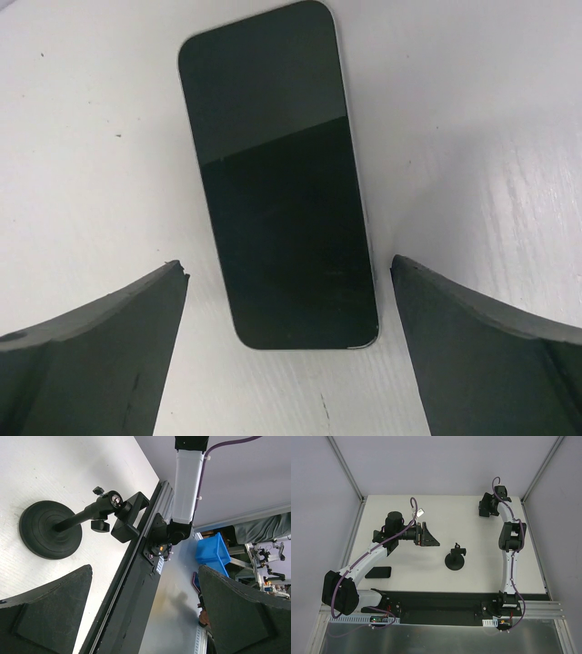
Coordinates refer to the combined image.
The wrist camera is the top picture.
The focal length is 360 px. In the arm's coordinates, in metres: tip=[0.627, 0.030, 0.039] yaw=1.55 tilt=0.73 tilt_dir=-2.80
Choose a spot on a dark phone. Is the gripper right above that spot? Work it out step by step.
Dark phone: at (278, 182)
Spot straight below the gripper: (296, 256)
Error right in the image ≈ -0.009 m
Error up in the image ≈ 0.034 m
Image right, in the arm's axes = (cos(yaw), sin(yaw)) = (cos(1.55), sin(1.55)) = (0.021, 1.000)
Image up, in the arm's axes = (-sin(yaw), cos(yaw)) = (-1.000, 0.021)
Move = error right × image right + error up × image up = -0.009 × (0.021, 1.000) + 0.034 × (-1.000, 0.021) = (-0.034, -0.008) m
Goal = tip + move = (0.627, 0.030) + (-0.034, -0.008) = (0.593, 0.022) m
Length of the move = √((-0.034)² + (-0.008)²) = 0.035 m
Lined up (within 0.02 m)? 0.035 ≥ 0.02, so no
